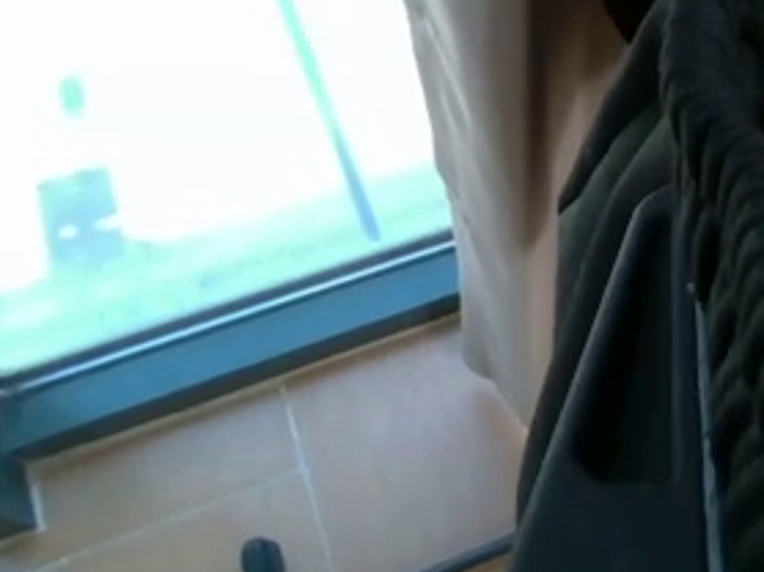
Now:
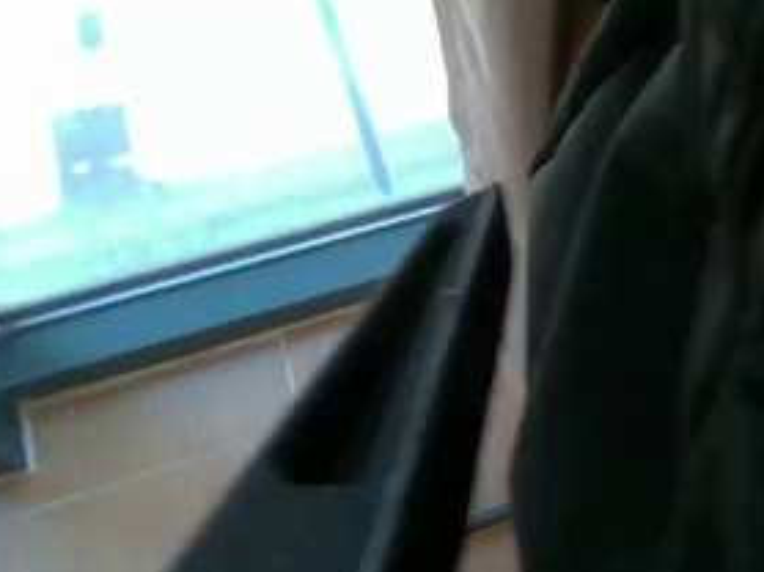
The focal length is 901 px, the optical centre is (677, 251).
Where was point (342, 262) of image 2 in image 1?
[337, 309]
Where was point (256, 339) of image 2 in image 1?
[256, 388]
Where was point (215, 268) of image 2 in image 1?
[212, 321]
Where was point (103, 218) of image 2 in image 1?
[92, 281]
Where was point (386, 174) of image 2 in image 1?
[374, 222]
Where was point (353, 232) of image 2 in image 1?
[345, 279]
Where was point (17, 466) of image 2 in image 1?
[26, 525]
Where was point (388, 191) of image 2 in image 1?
[377, 237]
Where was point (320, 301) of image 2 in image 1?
[317, 347]
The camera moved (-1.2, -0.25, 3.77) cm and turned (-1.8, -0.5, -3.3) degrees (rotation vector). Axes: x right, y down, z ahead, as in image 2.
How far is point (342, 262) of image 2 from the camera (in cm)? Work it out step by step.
Same point in image 1: (337, 309)
Lens distortion: small
With the camera's turn undone = (337, 309) rotated by (1.8, 0.5, 3.3) degrees = (344, 261)
Disparity in x = 344 - 342 = 2 px, too small to triangulate
Depth ≈ 120.0 cm
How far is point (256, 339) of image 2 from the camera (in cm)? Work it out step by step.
Same point in image 1: (256, 388)
Lens distortion: small
With the camera's turn undone = (256, 388) rotated by (1.8, 0.5, 3.3) degrees = (261, 335)
Disparity in x = 261 - 256 = 5 px, too small to triangulate
Depth ≈ 119.4 cm
